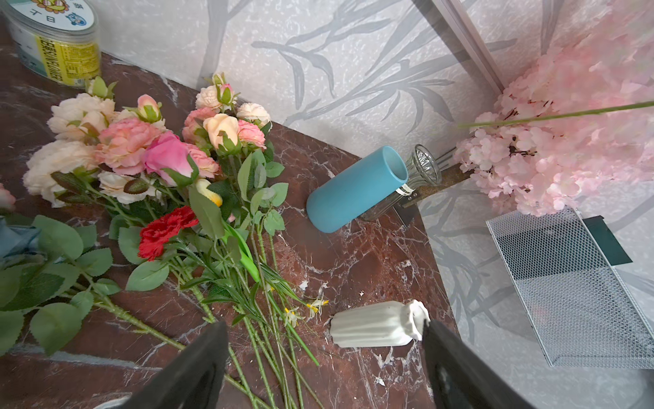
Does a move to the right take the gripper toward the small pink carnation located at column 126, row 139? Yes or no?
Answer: no
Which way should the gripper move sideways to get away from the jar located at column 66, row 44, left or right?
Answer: right
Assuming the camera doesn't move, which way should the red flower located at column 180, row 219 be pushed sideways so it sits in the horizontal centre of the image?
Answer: right
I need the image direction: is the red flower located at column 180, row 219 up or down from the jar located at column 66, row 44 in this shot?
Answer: down
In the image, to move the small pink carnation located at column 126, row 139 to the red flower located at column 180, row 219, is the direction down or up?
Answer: down
